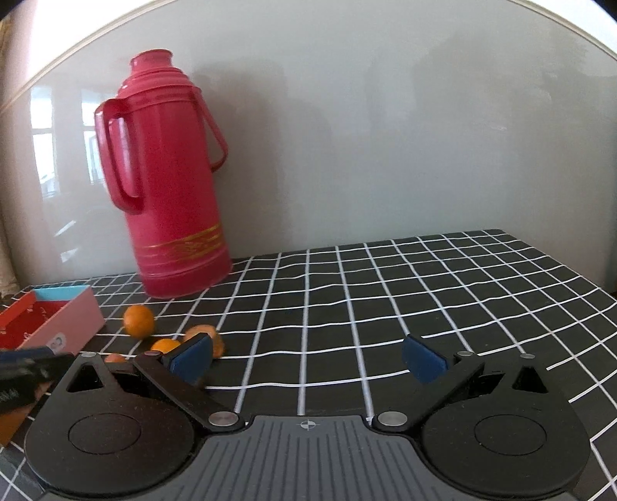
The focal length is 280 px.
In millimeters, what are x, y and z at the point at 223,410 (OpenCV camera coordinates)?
(-20, 34, 60)

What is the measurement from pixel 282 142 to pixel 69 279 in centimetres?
59.4

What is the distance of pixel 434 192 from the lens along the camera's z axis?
0.46 metres

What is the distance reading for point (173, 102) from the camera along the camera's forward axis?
29.7 cm

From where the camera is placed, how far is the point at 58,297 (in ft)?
0.99

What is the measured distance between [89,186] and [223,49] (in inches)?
14.92

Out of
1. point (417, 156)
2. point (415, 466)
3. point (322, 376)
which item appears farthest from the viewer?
point (417, 156)

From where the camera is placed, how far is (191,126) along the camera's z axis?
326 millimetres

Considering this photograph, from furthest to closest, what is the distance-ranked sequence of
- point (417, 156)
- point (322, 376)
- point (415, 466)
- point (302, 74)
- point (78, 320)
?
1. point (417, 156)
2. point (302, 74)
3. point (78, 320)
4. point (322, 376)
5. point (415, 466)

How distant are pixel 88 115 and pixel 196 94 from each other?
1.054ft

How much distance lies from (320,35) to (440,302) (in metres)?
0.45

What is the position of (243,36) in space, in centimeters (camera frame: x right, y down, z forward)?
(-10.6, -38.9, 36.8)

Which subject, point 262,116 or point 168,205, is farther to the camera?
point 262,116

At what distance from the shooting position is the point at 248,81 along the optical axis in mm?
399

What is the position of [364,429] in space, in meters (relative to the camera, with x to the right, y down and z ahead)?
(0.013, 0.035, 0.053)

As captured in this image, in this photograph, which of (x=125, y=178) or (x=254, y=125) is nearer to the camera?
(x=125, y=178)

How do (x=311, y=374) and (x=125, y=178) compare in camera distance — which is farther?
(x=125, y=178)

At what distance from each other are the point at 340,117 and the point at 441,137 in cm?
18.0

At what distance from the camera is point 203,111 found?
342 millimetres

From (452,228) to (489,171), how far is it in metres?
0.14

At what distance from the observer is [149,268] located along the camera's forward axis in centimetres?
35.9

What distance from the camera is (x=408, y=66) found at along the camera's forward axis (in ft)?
1.25

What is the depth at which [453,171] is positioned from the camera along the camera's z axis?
0.44 m
